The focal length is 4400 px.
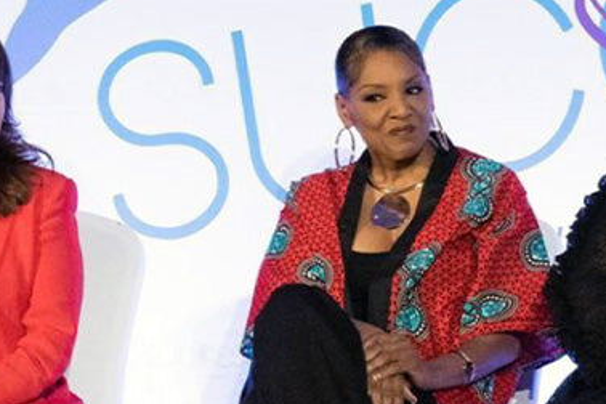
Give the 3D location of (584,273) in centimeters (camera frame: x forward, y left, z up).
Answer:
(816, -52, -13)

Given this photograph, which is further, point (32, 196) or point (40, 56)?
point (40, 56)

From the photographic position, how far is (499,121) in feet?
32.9

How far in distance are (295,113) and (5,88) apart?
151cm

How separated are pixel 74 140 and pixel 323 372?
2771 millimetres

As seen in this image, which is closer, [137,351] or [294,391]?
[294,391]

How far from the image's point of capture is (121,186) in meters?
10.3

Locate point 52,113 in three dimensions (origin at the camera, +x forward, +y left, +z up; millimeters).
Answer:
(10397, 593, 210)

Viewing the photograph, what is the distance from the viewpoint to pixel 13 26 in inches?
412

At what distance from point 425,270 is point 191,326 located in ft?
5.86

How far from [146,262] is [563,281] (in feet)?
6.91

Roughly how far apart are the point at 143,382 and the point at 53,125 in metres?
0.67

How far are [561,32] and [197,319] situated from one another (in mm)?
1071

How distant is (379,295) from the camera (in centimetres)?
854

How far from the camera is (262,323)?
7855 millimetres

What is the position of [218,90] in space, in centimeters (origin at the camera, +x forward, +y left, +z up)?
(1025, 20, 26)

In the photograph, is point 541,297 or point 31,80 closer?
point 541,297

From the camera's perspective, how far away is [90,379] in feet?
29.4

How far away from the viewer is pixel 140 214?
10291 mm

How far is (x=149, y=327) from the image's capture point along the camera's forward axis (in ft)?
33.6

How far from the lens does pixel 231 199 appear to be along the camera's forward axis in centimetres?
1021
